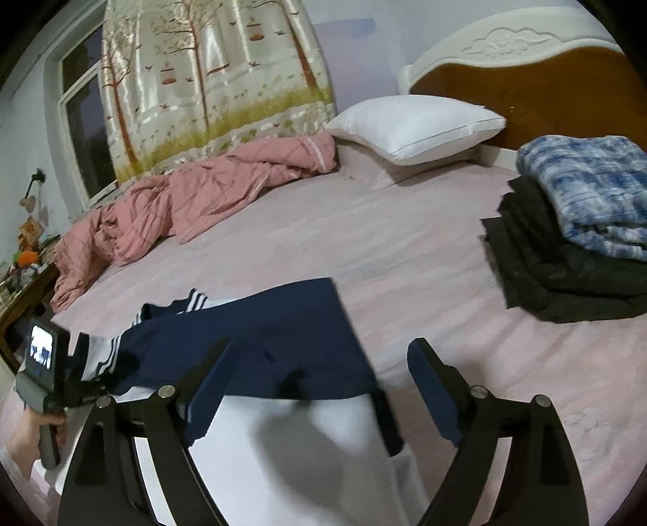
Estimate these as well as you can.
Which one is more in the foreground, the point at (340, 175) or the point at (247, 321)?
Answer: point at (247, 321)
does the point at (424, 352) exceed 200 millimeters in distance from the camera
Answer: no
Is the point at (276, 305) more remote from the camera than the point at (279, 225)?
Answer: no
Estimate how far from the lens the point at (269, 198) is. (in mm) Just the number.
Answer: 889
